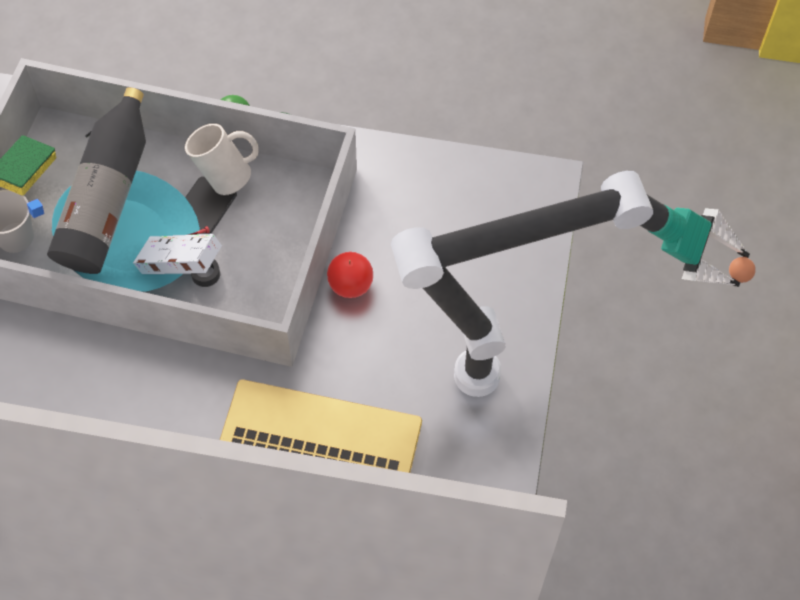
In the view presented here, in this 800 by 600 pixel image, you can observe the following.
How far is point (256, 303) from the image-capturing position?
219.9 centimetres

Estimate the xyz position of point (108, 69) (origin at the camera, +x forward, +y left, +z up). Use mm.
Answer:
(3483, 765, 605)

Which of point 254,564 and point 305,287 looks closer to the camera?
point 254,564

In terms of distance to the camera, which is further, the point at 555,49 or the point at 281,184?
the point at 555,49

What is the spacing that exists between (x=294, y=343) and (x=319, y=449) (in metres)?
0.178

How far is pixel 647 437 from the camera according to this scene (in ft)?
9.781

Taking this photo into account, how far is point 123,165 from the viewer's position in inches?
83.66

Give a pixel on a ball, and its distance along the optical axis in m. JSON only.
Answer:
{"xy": [742, 269], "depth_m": 2.026}

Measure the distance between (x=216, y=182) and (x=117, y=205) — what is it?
0.199m

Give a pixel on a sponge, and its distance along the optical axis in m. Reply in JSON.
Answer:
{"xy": [25, 164], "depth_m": 2.212}

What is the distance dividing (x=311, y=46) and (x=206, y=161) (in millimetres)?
1389

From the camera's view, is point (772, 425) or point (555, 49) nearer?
point (772, 425)

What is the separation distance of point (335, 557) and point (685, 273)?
0.681 metres

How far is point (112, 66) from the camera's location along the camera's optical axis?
11.443 ft

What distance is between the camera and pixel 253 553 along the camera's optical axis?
5.822ft

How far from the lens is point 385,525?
1.581m

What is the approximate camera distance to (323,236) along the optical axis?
2.162m

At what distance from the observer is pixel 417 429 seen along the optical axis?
6.826 feet

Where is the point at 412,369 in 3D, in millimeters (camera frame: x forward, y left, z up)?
(2145, -20, -112)
